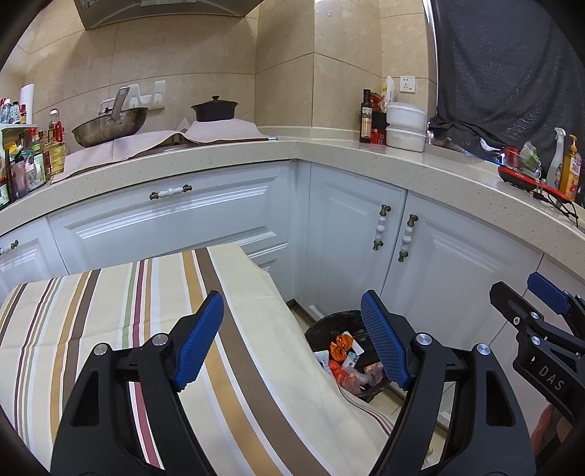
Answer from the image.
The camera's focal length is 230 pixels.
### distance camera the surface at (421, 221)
Depth: 43.9 centimeters.

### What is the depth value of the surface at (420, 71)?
70.1 centimeters or so.

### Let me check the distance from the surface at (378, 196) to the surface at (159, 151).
Best guess: 56.9 centimeters.

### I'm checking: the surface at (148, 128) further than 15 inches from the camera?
Yep

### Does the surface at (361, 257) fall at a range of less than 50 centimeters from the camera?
Nope

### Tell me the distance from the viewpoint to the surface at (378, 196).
That's 51.3 centimeters.

